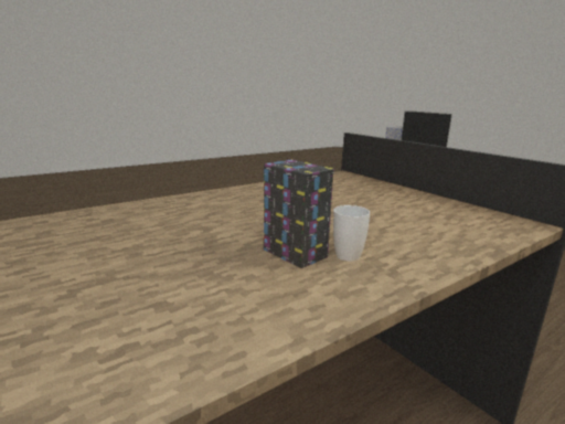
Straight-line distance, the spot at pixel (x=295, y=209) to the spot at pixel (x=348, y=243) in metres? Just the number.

0.136

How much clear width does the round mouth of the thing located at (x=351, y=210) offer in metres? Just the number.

0.071

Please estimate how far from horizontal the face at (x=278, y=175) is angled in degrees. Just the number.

89

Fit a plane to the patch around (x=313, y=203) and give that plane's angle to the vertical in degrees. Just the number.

0

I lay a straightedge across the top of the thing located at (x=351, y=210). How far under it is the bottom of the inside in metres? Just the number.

0.099

